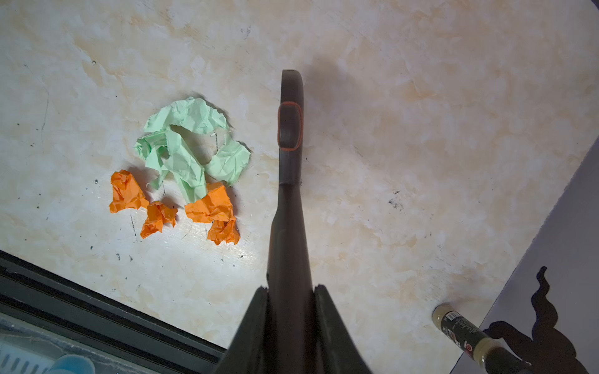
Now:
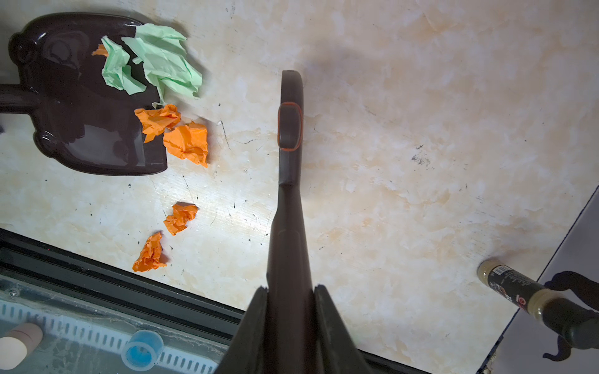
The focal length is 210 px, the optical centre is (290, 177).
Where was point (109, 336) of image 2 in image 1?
[23, 359]
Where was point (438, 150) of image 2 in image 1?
[411, 197]
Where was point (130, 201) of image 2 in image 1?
[93, 199]
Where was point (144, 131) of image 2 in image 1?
moved
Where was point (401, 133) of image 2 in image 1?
[382, 177]
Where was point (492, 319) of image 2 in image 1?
[440, 363]
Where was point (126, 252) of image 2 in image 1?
[72, 257]
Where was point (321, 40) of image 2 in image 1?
[325, 80]
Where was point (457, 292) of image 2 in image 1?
[413, 334]
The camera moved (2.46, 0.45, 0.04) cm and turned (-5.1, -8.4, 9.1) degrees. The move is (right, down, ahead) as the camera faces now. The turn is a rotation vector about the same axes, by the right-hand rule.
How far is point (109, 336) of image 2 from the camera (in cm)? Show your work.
Same point in image 1: (23, 359)
Lens distortion: small, but non-square pixels can throw off triangulation
Depth by eye: about 31.6 cm
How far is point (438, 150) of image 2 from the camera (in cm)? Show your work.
Same point in image 1: (411, 197)
Lens distortion: small
Without the rotation = (411, 197) rotated by (5.1, 8.4, -9.1) degrees = (456, 155)
Shift in x = 456 - 438 = 18 px
Pixels from centre = 456 - 290 = 166 px
Depth = (focal length * move right - pixels from centre * move ahead) / shift = (210 * 2.46 - 166 * 0.04) / 18 = (516.6 - 6.64) / 18 = 509.96 / 18 = 28.3 cm
